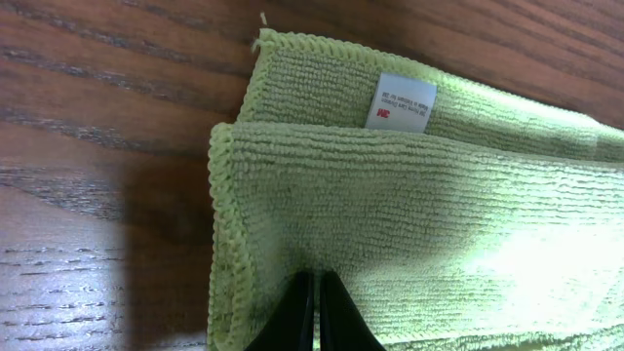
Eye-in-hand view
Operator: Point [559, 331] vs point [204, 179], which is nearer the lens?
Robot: point [204, 179]
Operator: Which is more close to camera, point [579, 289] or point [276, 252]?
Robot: point [276, 252]
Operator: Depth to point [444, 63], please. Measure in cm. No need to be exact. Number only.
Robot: 11
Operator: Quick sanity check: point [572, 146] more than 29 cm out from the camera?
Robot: nope
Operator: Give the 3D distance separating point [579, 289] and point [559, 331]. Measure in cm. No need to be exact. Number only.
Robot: 2
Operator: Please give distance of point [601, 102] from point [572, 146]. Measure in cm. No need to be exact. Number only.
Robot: 3
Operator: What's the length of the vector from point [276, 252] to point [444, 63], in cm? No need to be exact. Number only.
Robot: 8
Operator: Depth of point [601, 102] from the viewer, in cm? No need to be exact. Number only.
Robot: 14
